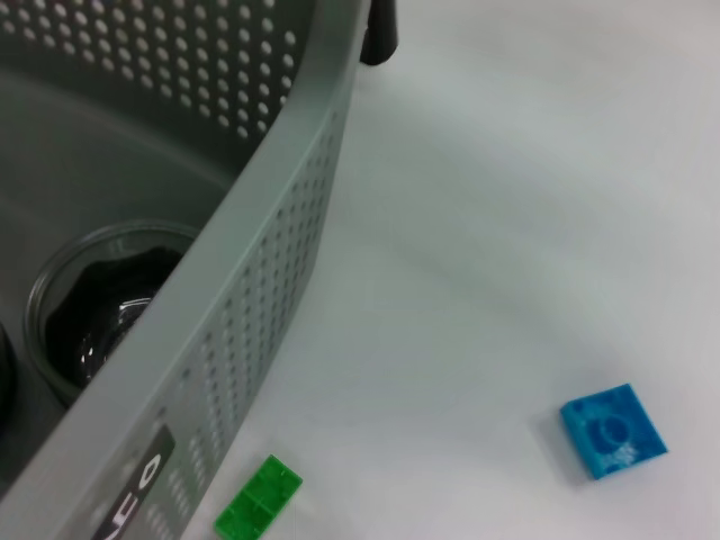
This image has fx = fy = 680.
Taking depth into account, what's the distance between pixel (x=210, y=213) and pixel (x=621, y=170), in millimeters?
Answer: 223 millimeters
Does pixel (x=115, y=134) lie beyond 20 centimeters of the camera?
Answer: Yes
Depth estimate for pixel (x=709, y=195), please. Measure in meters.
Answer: 0.379 meters
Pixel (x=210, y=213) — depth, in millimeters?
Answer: 320 millimeters
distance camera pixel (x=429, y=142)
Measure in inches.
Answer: 14.6 inches
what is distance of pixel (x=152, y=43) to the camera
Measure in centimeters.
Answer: 29.2 centimeters
